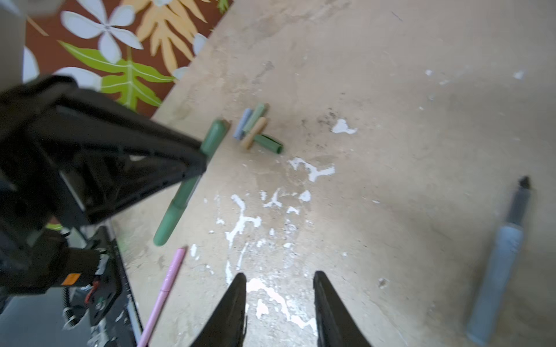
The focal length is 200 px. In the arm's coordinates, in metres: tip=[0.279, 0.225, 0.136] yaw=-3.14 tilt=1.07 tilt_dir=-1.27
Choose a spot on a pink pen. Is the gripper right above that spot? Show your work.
Pink pen: pixel (180, 253)
Going straight down, the gripper lands at: (336, 288)
Offset right in the picture: about -0.226 m
Offset up in the picture: about 0.047 m
Picture right, in the arm's axes = (cos(yaw), sin(yaw)) = (cos(-3.14), sin(-3.14)) = (-1.000, -0.002)
Picture up, in the arm's axes = (-sin(yaw), cos(yaw)) = (0.002, -1.000)
Move = offset right * picture right + offset up * picture up = -0.226 * (-1.000, -0.002) + 0.047 * (0.002, -1.000) = (0.226, -0.047) m
New position = tip + move = (0.279, 0.225) + (0.226, -0.047) = (0.505, 0.178) m
Length of the move = sqrt(0.226^2 + (-0.047)^2) = 0.231 m
Lined up (within 0.02 m)? 0.231 >= 0.02, so no
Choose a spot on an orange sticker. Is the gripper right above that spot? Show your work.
Orange sticker: pixel (72, 277)
Going straight down, the gripper lands at: (336, 288)
Offset right in the picture: about -0.443 m
Offset up in the picture: about 0.023 m
Picture right, in the arm's axes = (cos(yaw), sin(yaw)) = (cos(-3.14), sin(-3.14)) = (-1.000, -0.002)
Picture up, in the arm's axes = (-sin(yaw), cos(yaw)) = (0.002, -1.000)
Move = offset right * picture right + offset up * picture up = -0.443 * (-1.000, -0.002) + 0.023 * (0.002, -1.000) = (0.443, -0.022) m
New position = tip + move = (0.279, 0.225) + (0.443, -0.022) = (0.722, 0.203) m
Length of the move = sqrt(0.443^2 + (-0.022)^2) = 0.444 m
Lined up (within 0.02 m)? 0.444 >= 0.02, so no
